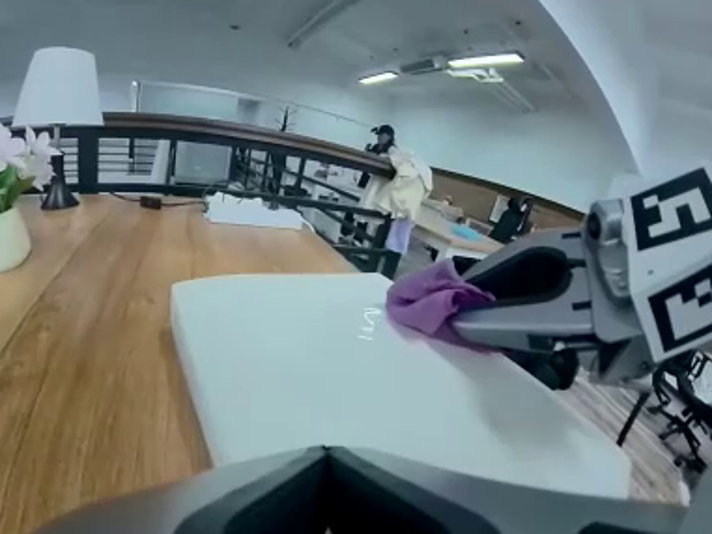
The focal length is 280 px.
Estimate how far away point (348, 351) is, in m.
0.18
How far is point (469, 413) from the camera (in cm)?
15.5
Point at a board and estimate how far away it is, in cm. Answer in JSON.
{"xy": [327, 368], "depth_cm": 16.4}
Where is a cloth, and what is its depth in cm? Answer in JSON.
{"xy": [428, 299], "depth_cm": 20.9}
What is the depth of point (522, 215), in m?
2.02
